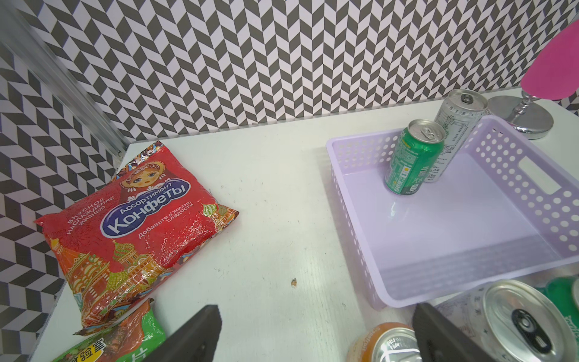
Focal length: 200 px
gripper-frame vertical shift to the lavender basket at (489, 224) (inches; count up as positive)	-4.3
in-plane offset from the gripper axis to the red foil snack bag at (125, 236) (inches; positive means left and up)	[10.7, -3.9]
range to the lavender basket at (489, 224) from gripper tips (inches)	15.7
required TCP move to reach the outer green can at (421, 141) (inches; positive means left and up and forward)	[-6.5, 0.8, 9.3]
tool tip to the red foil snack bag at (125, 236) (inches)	13.4
